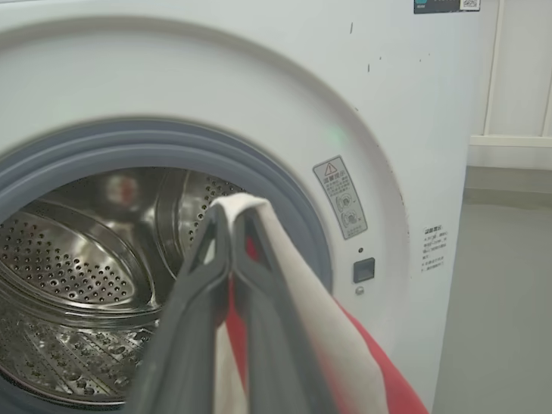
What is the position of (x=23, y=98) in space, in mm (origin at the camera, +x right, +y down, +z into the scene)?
(-153, -66, 209)

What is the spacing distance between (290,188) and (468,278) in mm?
1019

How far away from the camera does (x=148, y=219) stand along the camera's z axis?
2.202 ft

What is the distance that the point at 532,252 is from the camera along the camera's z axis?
1.235 meters

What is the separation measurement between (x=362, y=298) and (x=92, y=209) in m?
0.472

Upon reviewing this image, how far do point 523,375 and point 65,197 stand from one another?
96.0 centimetres

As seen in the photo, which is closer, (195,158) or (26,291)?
(195,158)

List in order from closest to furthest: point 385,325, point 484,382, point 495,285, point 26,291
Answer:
1. point 385,325
2. point 26,291
3. point 484,382
4. point 495,285

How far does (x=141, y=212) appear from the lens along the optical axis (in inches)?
26.00

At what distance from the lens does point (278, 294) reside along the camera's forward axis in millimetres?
76

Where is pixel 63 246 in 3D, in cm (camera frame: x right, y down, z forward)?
(-37.5, 7.1, 62.7)

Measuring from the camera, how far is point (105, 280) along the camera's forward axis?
0.682m

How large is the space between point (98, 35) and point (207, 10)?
68mm

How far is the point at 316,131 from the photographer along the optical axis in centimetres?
29.7

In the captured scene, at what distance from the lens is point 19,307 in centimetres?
58.7

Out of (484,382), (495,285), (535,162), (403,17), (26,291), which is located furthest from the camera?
(535,162)

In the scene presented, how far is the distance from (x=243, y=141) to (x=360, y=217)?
13.7 cm

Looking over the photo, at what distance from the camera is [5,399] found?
0.324m

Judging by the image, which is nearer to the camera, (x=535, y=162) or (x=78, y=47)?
(x=78, y=47)

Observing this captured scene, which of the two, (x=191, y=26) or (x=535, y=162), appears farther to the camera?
(x=535, y=162)

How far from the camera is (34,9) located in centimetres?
18.4

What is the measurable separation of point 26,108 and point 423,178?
12.17 inches

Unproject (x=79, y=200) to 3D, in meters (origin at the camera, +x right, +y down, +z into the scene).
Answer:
(-0.333, -0.010, 0.601)
